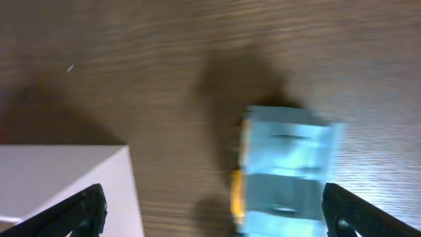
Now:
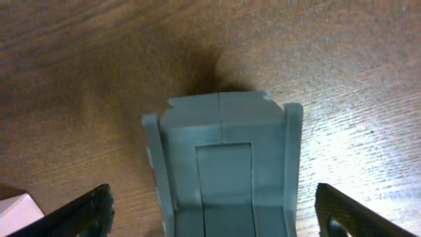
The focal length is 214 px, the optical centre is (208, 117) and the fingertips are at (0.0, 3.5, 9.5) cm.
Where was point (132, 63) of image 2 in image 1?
[231, 76]
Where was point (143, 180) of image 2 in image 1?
[210, 159]
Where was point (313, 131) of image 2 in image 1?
[350, 159]
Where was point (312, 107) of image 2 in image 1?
[354, 140]
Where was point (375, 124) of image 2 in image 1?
[401, 167]
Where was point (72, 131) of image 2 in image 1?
[175, 112]
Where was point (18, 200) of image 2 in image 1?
[120, 150]
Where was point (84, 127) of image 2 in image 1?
[184, 112]
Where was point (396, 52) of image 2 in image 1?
out of view
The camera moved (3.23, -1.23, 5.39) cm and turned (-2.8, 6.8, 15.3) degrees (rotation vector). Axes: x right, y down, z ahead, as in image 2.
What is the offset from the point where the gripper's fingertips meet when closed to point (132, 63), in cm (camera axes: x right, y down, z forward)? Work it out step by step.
In image 1: (231, 76)
Lens distortion: small
With the camera's turn undone = (231, 76) rotated by (2.8, -6.8, -15.3) degrees = (193, 64)
Disparity in x = 193 − 132 = 61 px
Pixels from centre = 193 − 208 = -15 px
Depth = (focal length × move right − pixels from centre × move ahead) ÷ disparity = (214 × 3.23 − (-15) × 5.39) ÷ 61 = (691.22 − (-80.85)) ÷ 61 = 772.07 ÷ 61 = 12.7 cm
Right of the camera = (x − centre x) × depth ÷ focal length = (132 − 208) × 12.7 ÷ 214 = -4.5 cm
Down from the camera = (y − centre y) × depth ÷ focal length = (63 − 117) × 12.7 ÷ 214 = -3.2 cm
Offset = (right, down, depth) − fingertips = (-4.5, -3.2, 12.7) − (0.0, 3.5, 9.5) = (-4.5, -6.7, 3.2) cm
Would the fingertips close on that exact spot? no
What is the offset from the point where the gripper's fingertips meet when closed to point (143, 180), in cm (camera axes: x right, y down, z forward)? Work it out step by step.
In image 1: (210, 159)
Lens distortion: small
With the camera's turn undone = (210, 159) rotated by (2.8, -6.8, -15.3) degrees = (195, 150)
Disparity in x = 195 − 143 = 52 px
Pixels from centre = 195 − 208 = -13 px
Depth = (focal length × move right − pixels from centre × move ahead) ÷ disparity = (214 × 3.23 − (-13) × 5.39) ÷ 52 = (691.22 − (-70.07)) ÷ 52 = 761.29 ÷ 52 = 14.6 cm
Right of the camera = (x − centre x) × depth ÷ focal length = (143 − 208) × 14.6 ÷ 214 = -4.4 cm
Down from the camera = (y − centre y) × depth ÷ focal length = (180 − 117) × 14.6 ÷ 214 = 4.3 cm
Offset = (right, down, depth) − fingertips = (-4.4, 4.3, 14.6) − (0.0, 3.5, 9.5) = (-4.4, 0.8, 5.1) cm
Would the fingertips close on that exact spot? no
